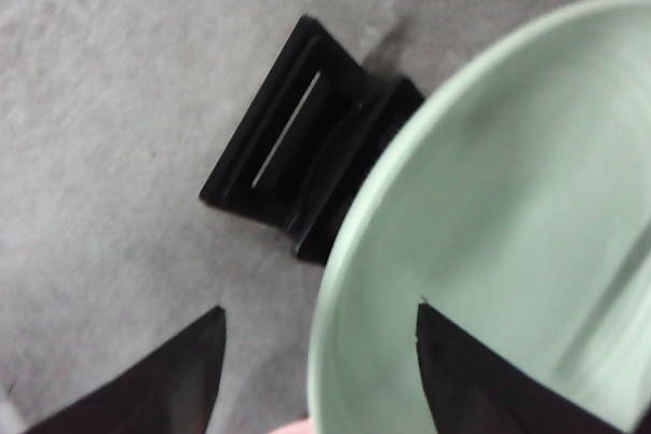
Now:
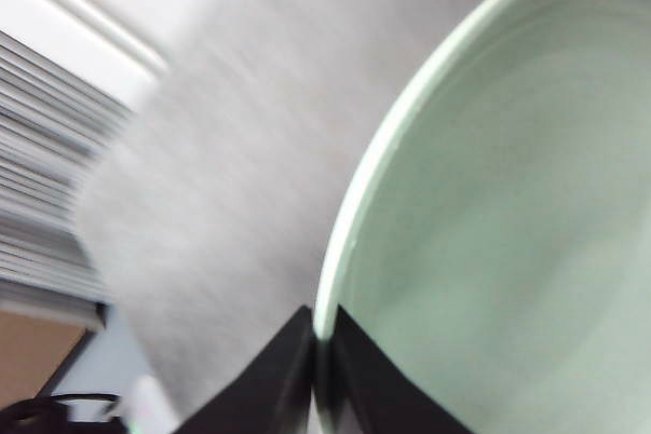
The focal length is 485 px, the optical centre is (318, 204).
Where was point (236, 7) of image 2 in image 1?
out of view
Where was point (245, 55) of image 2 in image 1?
out of view
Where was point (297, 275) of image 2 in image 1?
[163, 263]
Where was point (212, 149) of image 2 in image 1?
[47, 113]
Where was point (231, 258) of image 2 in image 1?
[84, 249]
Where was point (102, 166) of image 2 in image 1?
out of view
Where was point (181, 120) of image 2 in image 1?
[9, 79]
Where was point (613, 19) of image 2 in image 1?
out of view
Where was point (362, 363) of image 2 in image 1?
on the gripper
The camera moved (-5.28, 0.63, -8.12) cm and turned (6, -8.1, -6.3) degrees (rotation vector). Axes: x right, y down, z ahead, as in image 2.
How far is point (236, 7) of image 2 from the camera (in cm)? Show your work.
Match in image 1: out of view, so can't triangulate
Estimated depth ≈ 64.5 cm
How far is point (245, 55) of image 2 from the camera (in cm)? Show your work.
Match in image 1: out of view, so can't triangulate
Estimated depth ≈ 60.5 cm
